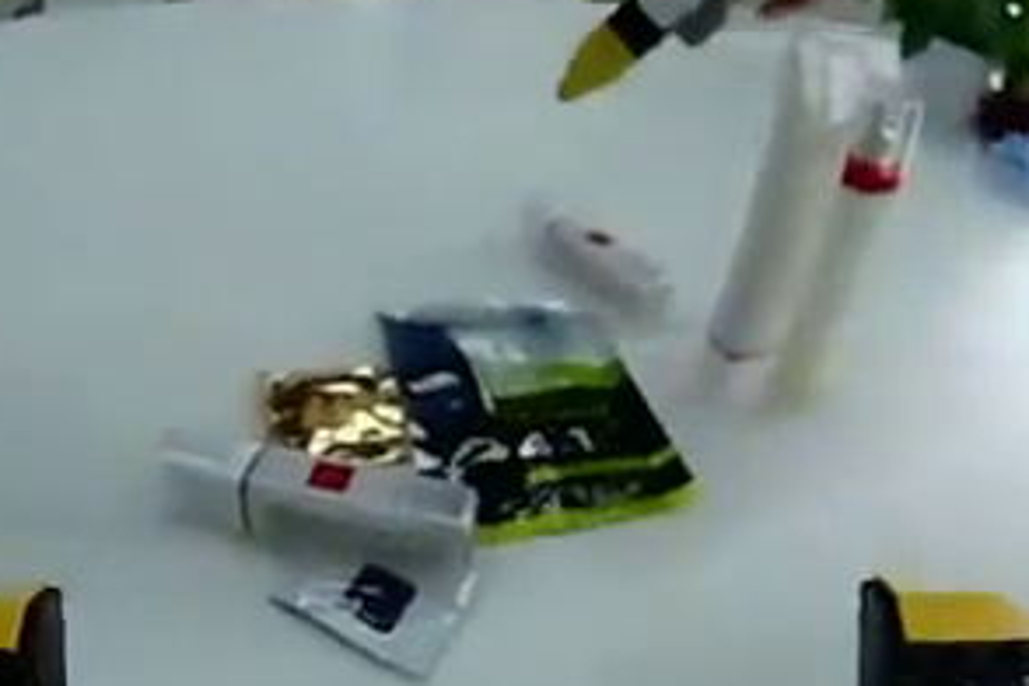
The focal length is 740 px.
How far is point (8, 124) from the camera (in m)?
0.585
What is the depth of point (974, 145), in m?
0.850
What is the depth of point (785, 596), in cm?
25.4
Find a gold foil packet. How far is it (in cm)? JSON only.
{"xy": [348, 414], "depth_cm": 32.4}
